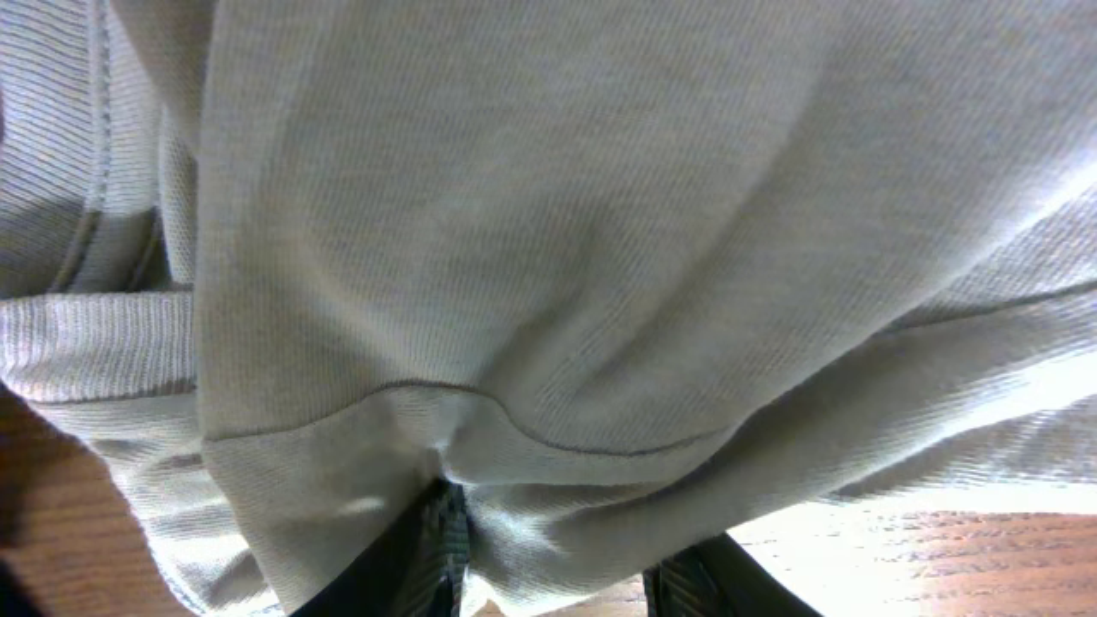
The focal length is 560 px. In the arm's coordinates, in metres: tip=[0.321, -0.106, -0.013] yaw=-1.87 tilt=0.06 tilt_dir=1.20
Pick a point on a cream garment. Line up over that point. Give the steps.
Cream garment: at (645, 268)
Spot straight below the gripper: (546, 505)
Error right in the picture ~ 0.012 m
Error up in the picture ~ 0.049 m
Picture right, in the arm's axes = (cos(yaw), sin(yaw)) = (cos(-1.87), sin(-1.87)) = (-0.295, -0.956)
Picture up, in the arm's axes = (-sin(yaw), cos(yaw)) = (0.956, -0.295)
Move = error right * picture right + error up * picture up = 0.012 * (-0.295, -0.956) + 0.049 * (0.956, -0.295) = (0.043, -0.026) m
New position = tip + move = (0.321, -0.106) + (0.043, -0.026) = (0.364, -0.132) m
Distance to move = sqrt(0.043**2 + (-0.026)**2) = 0.050 m
Already lined up (within 0.02 m)? 0.050 >= 0.02, so no
